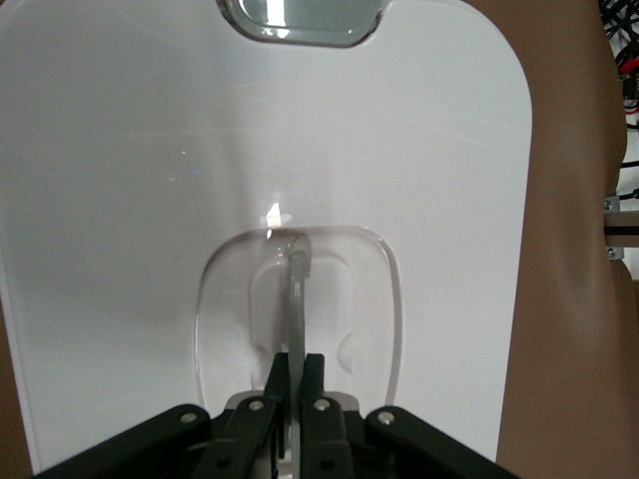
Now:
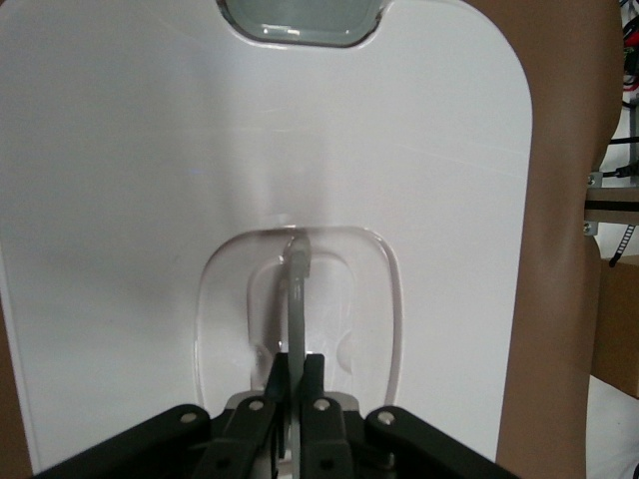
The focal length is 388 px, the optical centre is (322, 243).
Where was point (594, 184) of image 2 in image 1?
[612, 209]
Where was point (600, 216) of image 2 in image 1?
[624, 241]
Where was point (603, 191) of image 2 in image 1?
[623, 216]
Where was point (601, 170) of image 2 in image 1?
[617, 193]
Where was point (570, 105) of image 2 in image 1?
[573, 137]
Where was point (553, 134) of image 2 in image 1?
[561, 166]
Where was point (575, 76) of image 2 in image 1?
[574, 109]
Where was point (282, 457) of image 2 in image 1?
on the gripper
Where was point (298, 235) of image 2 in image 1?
moved
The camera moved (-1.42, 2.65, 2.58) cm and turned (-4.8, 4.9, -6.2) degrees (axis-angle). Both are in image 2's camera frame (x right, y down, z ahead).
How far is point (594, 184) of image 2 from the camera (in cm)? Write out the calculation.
Same point in image 1: (612, 209)
Lens distortion: small
Without the rotation = (612, 209) rotated by (4.8, -4.9, 6.2) degrees = (569, 207)
Disparity in x = 569 − 594 = -25 px
Pixels from centre = 569 − 322 = 247 px
Depth = (focal length × move right − pixels from centre × move ahead) / disparity = (388 × (-1.42) − 247 × 2.58) / (-25) = (-550.96 − 637.26) / (-25) = -1188.22 / (-25) = 47.5 cm
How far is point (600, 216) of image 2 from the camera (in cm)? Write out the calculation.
Same point in image 1: (624, 241)
Lens distortion: small
Without the rotation = (624, 241) rotated by (4.8, -4.9, 6.2) degrees = (574, 239)
Disparity in x = 574 − 600 = -26 px
Pixels from centre = 574 − 322 = 252 px
Depth = (focal length × move right − pixels from centre × move ahead) / disparity = (388 × (-1.42) − 252 × 2.58) / (-26) = (-550.96 − 650.16) / (-26) = -1201.12 / (-26) = 46.2 cm
